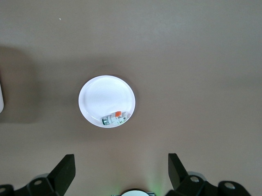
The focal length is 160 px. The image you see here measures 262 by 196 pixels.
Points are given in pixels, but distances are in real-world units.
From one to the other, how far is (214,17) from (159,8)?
0.163m

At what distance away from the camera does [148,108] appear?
0.547m

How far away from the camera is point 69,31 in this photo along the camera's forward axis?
0.458 m

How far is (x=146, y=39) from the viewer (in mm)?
472

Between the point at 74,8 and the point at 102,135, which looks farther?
the point at 102,135

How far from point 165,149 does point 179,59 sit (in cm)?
33.8

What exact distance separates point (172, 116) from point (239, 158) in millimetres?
352

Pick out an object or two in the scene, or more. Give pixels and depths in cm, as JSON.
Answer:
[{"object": "plate", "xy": [103, 96], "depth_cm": 52.5}]

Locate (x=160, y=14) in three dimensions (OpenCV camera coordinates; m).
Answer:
(0.081, -0.242, 0.449)

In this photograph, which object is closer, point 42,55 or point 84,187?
point 42,55

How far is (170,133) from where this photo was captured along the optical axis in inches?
22.99

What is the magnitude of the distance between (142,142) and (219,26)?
457 mm

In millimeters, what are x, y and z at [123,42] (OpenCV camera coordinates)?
(-25, -169, 472)

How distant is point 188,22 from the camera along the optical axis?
459 millimetres

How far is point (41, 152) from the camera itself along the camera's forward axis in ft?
1.947

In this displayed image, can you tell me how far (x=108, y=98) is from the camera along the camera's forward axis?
528mm

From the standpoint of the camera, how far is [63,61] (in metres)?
0.486

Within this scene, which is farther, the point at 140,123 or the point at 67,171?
the point at 140,123
